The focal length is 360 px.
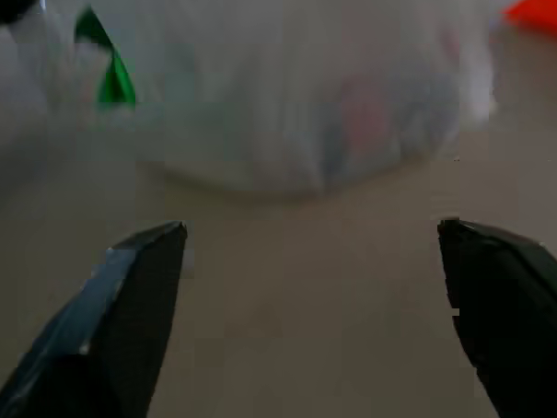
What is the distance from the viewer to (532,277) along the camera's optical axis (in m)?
0.065

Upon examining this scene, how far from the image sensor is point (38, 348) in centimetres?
5.9

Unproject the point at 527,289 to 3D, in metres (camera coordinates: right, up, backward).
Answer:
(0.045, -0.014, -0.064)

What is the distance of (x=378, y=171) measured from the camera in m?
0.239

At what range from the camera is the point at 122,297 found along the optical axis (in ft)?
0.208

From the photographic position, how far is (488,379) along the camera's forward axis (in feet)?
0.245

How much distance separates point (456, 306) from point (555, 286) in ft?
0.098

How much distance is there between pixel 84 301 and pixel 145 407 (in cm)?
2.5

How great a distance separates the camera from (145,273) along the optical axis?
0.072 metres

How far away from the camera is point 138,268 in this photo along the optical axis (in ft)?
0.229

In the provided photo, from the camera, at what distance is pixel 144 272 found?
0.072 m

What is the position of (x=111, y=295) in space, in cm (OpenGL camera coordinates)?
(-2.9, -1.5, -6.2)

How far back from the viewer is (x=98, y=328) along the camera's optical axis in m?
0.058

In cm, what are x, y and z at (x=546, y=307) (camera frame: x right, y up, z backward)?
(4.5, -1.7, -6.1)
